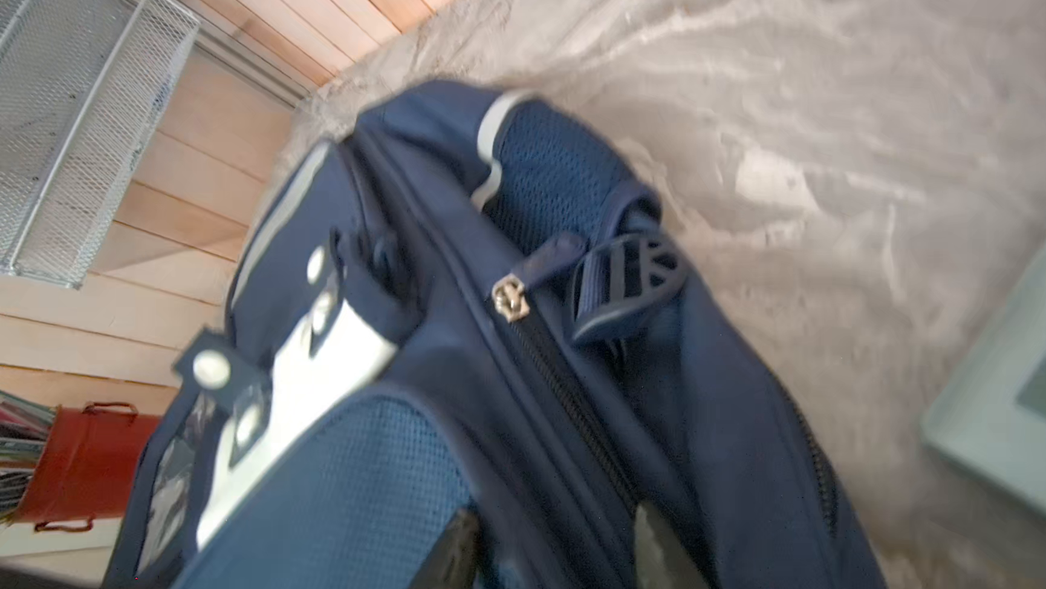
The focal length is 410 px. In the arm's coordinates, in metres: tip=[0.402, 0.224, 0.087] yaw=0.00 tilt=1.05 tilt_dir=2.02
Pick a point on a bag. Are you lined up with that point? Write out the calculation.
Bag: pixel (477, 358)
Going straight down, the gripper lands at: (548, 526)
Gap right in the image ≈ -0.016 m
Gap up in the image ≈ 0.038 m
Image right, in the arm's axes = (cos(yaw), sin(yaw)) = (cos(0.00), sin(0.00)) = (1.000, 0.000)
Image up, in the arm's axes = (-sin(yaw), cos(yaw)) = (0.000, 1.000)
Move = gap right * image right + gap up * image up = -0.016 * (1.000, 0.000) + 0.038 * (0.000, 1.000) = (-0.016, 0.038) m
Goal = tip + move = (0.402, 0.224) + (-0.016, 0.038) = (0.386, 0.262) m
Length of the move = sqrt((-0.016)^2 + 0.038^2) = 0.041 m
Lined up (within 0.02 m)? 0.041 >= 0.02, so no
